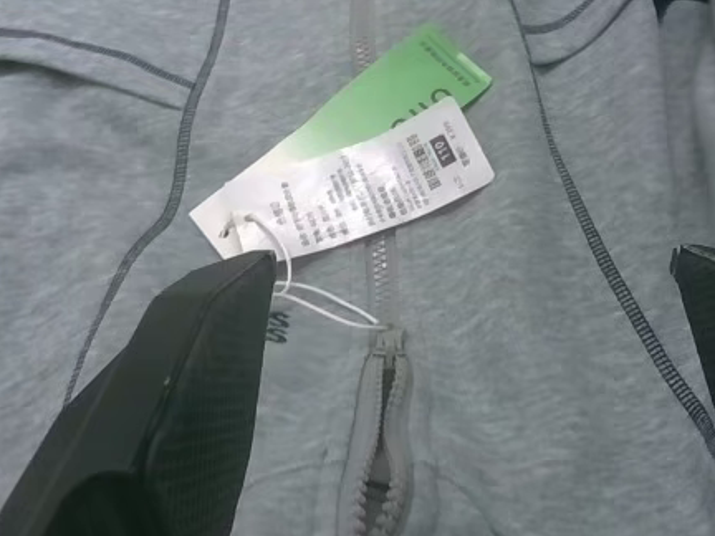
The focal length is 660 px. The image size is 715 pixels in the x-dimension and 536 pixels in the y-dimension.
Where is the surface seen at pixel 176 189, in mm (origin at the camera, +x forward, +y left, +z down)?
(258, 70, -31)

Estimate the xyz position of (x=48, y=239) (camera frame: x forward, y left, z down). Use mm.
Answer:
(242, 111, -11)

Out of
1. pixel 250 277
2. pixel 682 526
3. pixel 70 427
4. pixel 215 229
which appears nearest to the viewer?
pixel 70 427

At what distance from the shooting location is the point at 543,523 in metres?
0.181

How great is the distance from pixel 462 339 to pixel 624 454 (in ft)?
0.194

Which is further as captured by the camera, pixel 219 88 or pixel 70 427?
pixel 219 88

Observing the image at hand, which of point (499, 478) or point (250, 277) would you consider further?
point (499, 478)

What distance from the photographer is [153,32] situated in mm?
306

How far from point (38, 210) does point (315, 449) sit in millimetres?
140

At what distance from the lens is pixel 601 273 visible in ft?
0.730

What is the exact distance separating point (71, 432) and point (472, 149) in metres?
0.207

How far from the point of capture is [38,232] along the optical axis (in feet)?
0.797

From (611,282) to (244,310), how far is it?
0.167m

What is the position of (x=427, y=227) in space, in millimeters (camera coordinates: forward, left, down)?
(239, -26, -15)

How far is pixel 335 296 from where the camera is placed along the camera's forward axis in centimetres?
22.6

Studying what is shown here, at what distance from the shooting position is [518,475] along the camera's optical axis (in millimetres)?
188

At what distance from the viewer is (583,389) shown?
202mm

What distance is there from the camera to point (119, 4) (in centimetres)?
31.3

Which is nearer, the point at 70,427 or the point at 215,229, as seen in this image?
the point at 70,427

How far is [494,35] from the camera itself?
0.893ft

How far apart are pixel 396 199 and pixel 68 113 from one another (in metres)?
0.142

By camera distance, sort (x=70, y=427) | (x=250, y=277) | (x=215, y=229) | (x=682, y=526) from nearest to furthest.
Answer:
1. (x=70, y=427)
2. (x=250, y=277)
3. (x=682, y=526)
4. (x=215, y=229)

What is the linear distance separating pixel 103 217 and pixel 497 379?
15.3 centimetres
